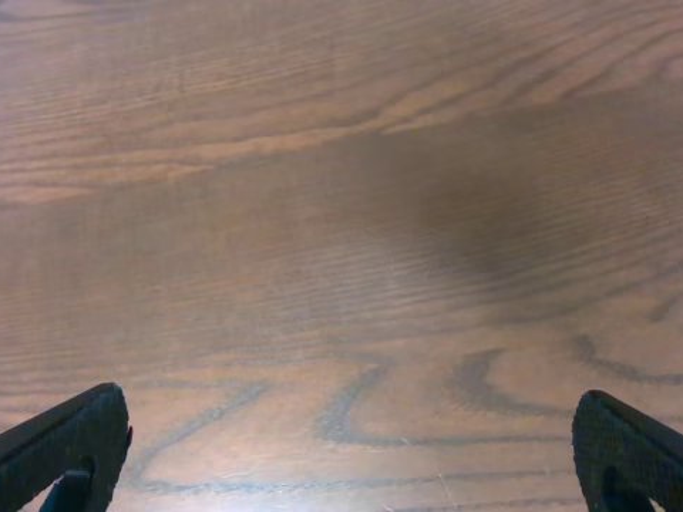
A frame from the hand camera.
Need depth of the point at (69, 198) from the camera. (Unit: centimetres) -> 38.8 centimetres
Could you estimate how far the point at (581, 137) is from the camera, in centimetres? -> 34.1 centimetres
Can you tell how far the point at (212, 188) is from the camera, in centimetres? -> 37.1 centimetres
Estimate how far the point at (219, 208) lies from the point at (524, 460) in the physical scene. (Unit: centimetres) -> 27.6 centimetres
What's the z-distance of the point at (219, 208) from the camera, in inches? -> 14.4 inches
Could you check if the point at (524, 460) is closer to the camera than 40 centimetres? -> yep
